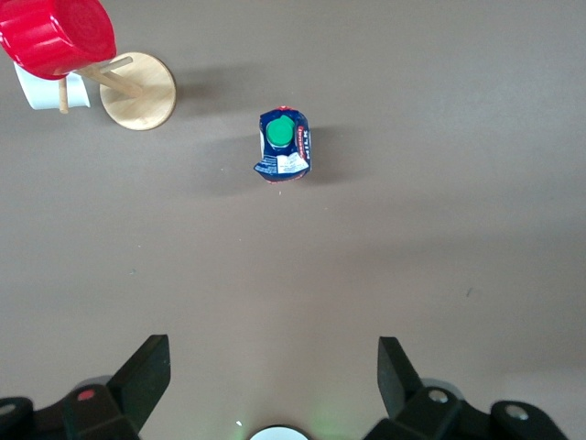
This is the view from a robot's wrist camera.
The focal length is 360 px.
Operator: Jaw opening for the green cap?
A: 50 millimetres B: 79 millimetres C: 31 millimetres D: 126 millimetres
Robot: C
